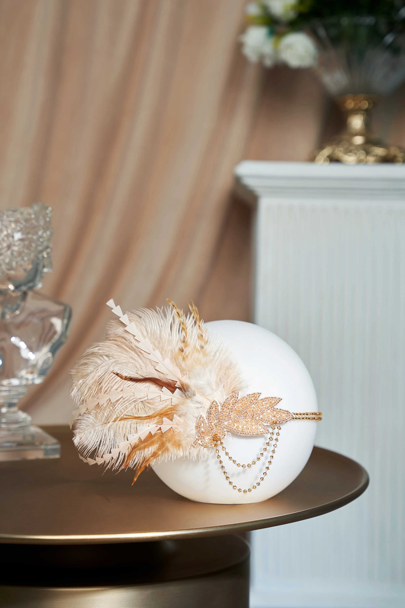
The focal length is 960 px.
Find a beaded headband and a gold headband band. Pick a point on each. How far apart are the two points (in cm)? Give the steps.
Beaded headband: pixel (165, 394), depth ~ 93.6 cm
Gold headband band: pixel (243, 417), depth ~ 92.6 cm
Offset in the image plane ~ 7.8 cm
Depth offset = 93.6 - 92.6 = 1.0 cm
Straight-line distance = sqrt(offset in the image plane**2 + depth offset**2) = sqrt(7.8**2 + 1.0**2) = 7.9 cm
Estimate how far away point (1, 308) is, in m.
1.26
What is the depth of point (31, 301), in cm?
128.2
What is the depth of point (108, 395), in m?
0.94
